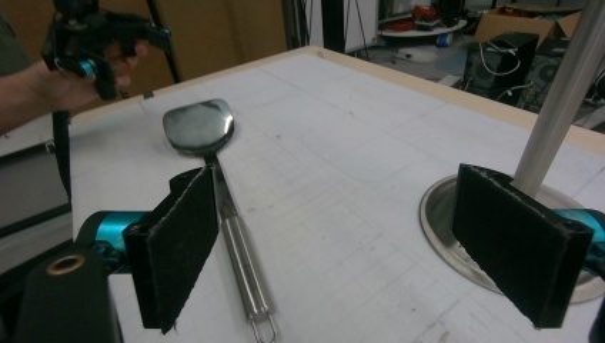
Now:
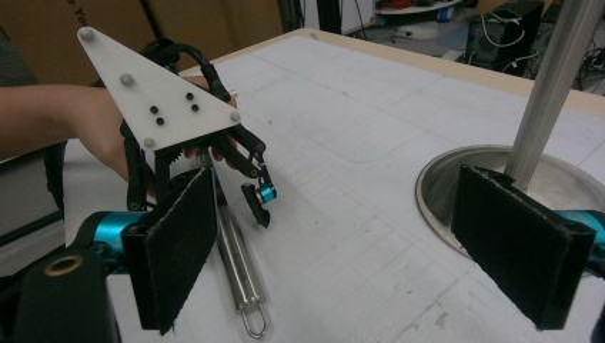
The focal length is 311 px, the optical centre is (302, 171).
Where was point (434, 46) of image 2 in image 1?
[433, 69]
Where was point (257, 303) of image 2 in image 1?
[267, 314]
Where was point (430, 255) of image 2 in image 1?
[433, 275]
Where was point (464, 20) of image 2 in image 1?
[462, 46]
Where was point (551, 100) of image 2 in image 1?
[552, 136]
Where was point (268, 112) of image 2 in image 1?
[277, 126]
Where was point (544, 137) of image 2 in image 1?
[544, 170]
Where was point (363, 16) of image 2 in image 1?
[365, 36]
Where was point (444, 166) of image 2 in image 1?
[447, 189]
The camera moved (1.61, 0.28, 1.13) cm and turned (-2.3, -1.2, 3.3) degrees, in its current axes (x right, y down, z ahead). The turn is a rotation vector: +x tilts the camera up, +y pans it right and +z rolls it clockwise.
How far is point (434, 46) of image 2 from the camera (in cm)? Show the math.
Match in image 1: (433, 69)
Lens distortion: small
Corrected for the turn = (433, 69) rotated by (2.3, 1.2, -3.3) degrees = (436, 46)
Parallax in x = 436 - 434 = 2 px, too small to triangulate
Estimated depth ~ 232.2 cm
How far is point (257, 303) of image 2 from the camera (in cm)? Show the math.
Match in image 1: (267, 314)
Lens distortion: small
Corrected for the turn = (267, 314) rotated by (2.3, 1.2, -3.3) degrees = (282, 300)
Parallax in x = 282 - 257 = 25 px
Pixels from centre = 282 - 302 = -20 px
Depth = (focal length * move right - pixels from centre * move ahead) / parallax = (311 * 1.61 - (-20) * 1.13) / 25 = (500.71 - (-22.6)) / 25 = 523.31 / 25 = 20.9 cm
